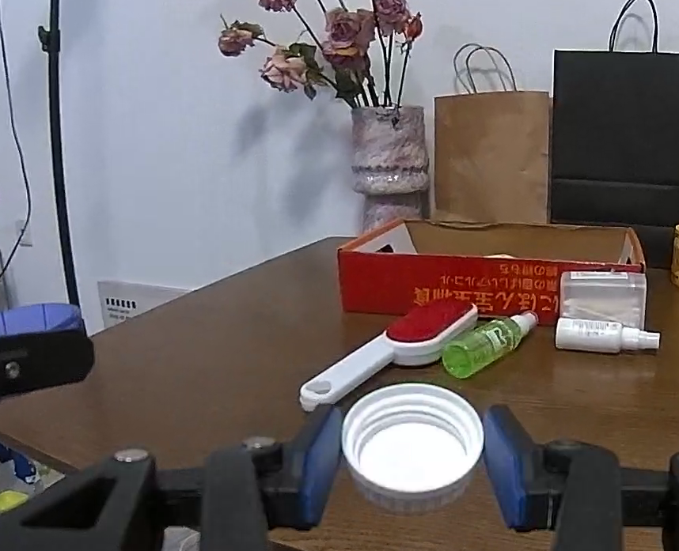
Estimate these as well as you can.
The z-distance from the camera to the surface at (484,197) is 93.0 centimetres.
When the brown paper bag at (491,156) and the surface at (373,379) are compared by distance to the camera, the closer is the surface at (373,379).
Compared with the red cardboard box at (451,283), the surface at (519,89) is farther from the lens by 32.3 centimetres.
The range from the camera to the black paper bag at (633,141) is 76.4 centimetres.
